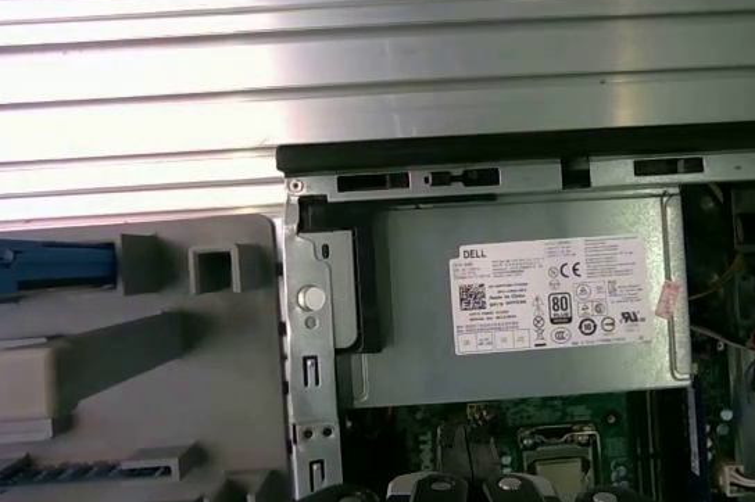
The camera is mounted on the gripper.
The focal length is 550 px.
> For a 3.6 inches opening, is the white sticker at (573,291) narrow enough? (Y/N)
Y
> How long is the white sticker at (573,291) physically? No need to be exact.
around 3 inches
